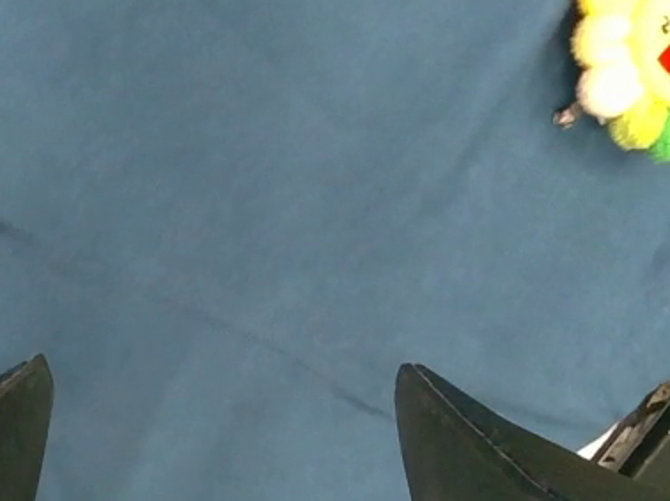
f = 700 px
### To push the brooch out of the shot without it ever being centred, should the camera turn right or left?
Left.

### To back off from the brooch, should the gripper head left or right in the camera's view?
Left.

